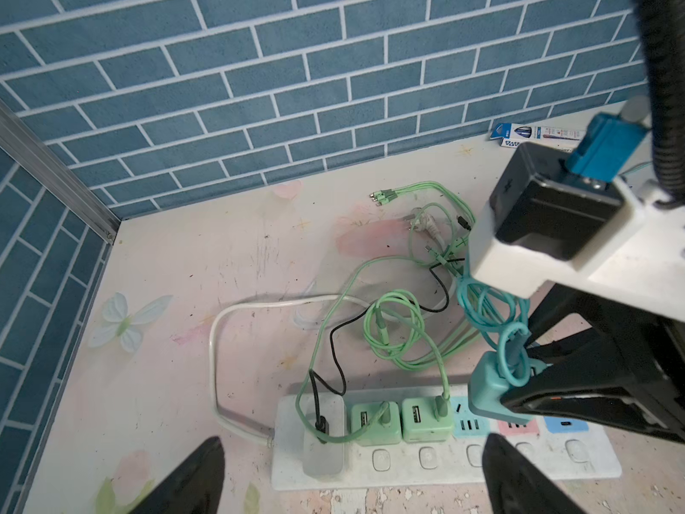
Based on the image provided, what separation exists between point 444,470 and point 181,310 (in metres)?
0.381

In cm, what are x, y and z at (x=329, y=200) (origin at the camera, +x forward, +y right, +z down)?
(51.2, -2.2, -8.8)

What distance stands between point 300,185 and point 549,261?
1.591 feet

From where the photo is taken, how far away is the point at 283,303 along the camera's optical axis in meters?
0.394

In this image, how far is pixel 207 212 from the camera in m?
0.538

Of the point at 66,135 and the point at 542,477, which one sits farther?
the point at 66,135

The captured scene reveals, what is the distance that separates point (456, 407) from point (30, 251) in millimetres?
616

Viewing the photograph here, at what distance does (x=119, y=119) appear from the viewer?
478mm

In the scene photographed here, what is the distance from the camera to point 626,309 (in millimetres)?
122

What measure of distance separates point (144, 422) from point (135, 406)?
27mm

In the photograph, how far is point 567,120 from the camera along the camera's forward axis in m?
0.558

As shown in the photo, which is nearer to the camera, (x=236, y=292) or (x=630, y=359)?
(x=630, y=359)

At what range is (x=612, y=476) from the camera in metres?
0.219

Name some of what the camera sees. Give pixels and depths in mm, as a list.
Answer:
- teal plug (486, 395): 180 mm
- white power strip (439, 465): 240 mm
- white adapter (324, 460): 207 mm

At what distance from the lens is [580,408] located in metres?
0.152

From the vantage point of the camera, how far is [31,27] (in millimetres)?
391

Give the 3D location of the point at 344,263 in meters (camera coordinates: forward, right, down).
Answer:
(0.425, 0.003, 0.012)

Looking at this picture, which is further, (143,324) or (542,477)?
(143,324)
